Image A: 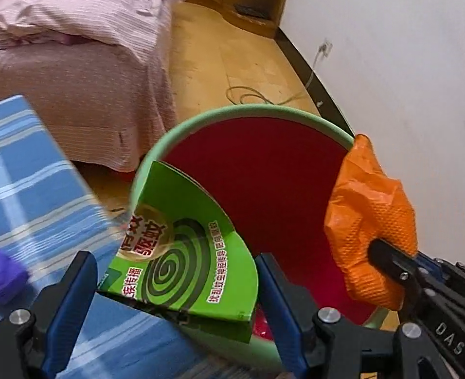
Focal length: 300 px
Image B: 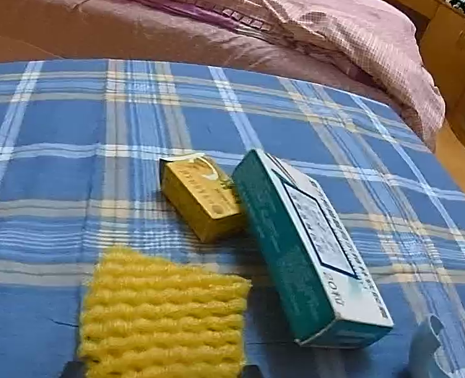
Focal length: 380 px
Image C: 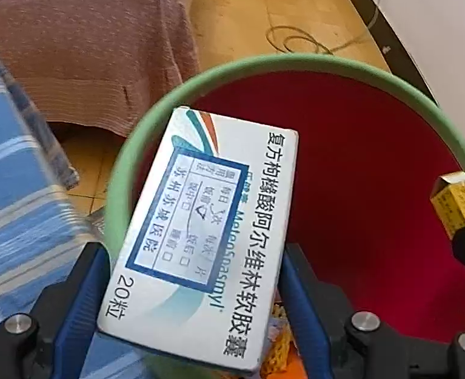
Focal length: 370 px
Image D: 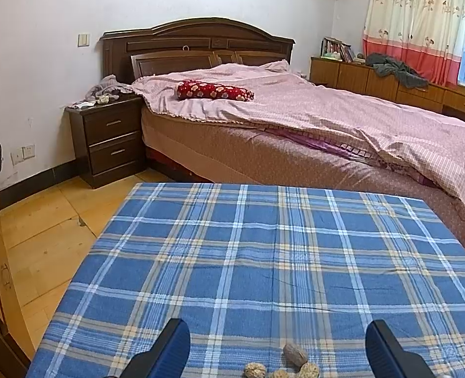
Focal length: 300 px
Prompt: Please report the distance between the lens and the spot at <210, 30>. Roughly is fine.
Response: It's roughly 2365 mm from the lens.

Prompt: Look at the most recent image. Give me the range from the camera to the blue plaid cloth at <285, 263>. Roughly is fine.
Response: The depth is 351 mm.

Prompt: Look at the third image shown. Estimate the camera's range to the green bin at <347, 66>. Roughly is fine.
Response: Looks like 252 mm.

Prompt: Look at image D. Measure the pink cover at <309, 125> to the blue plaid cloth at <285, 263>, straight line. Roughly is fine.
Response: That's roughly 924 mm.

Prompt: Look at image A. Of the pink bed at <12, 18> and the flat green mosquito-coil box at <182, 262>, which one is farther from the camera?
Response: Looks like the pink bed.

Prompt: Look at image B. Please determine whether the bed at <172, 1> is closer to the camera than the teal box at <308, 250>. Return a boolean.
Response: False

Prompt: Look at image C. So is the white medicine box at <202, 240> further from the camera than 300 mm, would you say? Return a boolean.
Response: False

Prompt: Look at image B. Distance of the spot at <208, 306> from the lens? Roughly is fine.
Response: Roughly 124 mm from the viewpoint.

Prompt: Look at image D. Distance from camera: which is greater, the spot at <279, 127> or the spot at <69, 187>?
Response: That would be the spot at <69, 187>.

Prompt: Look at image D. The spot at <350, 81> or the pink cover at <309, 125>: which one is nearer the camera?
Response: The pink cover at <309, 125> is closer to the camera.

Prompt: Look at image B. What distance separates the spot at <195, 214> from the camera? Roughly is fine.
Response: 170 mm.

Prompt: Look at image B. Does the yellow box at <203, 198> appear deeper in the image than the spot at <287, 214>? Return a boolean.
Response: True

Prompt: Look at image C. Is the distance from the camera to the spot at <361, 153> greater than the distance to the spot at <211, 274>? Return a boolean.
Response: True

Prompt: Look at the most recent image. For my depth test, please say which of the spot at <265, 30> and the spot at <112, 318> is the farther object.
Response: Looks like the spot at <265, 30>.

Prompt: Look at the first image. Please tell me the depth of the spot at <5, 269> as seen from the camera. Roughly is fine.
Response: About 138 mm.

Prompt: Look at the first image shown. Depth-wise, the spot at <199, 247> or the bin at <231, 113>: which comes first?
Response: The spot at <199, 247>, it seems.

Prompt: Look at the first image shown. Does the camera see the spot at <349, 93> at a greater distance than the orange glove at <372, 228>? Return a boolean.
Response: True

